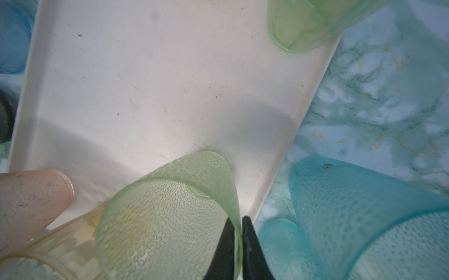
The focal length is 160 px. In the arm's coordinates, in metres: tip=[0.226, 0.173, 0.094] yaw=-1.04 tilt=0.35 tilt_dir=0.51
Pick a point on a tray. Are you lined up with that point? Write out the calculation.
Tray: pixel (155, 81)
Going straight down, the gripper lands at: (234, 226)
Gap right in the image ~ -0.083 m
Gap up in the image ~ 0.096 m
Image right, in the arm's axes = (cos(yaw), sin(yaw)) = (cos(-1.04), sin(-1.04)) = (0.506, -0.862)
Image up, in the arm's axes = (-sin(yaw), cos(yaw)) = (0.862, 0.506)
Move = gap right * image right + gap up * image up = -0.083 * (0.506, -0.862) + 0.096 * (0.862, 0.506) = (0.041, 0.120) m
Goal = tip + move = (0.226, 0.173) + (0.041, 0.120) = (0.267, 0.293) m
Distance to move = sqrt(0.041**2 + 0.120**2) = 0.127 m
Lined up (within 0.02 m)? 0.127 >= 0.02, so no
